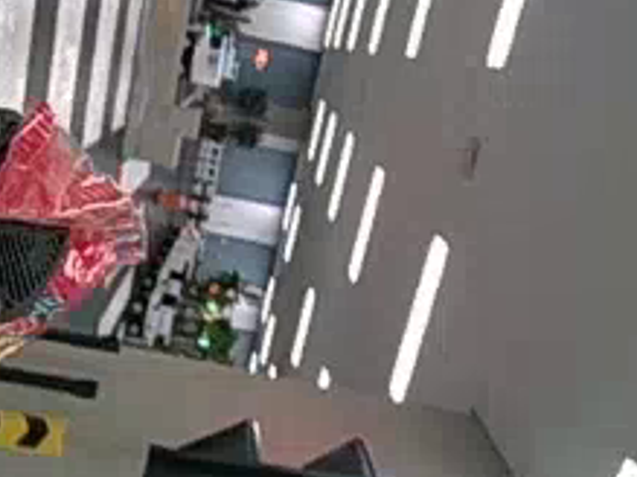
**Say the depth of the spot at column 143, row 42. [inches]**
about 242.7 inches

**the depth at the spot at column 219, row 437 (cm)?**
about 193.8 centimeters

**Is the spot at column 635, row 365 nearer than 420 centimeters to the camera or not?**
yes

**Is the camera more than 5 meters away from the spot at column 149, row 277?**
yes

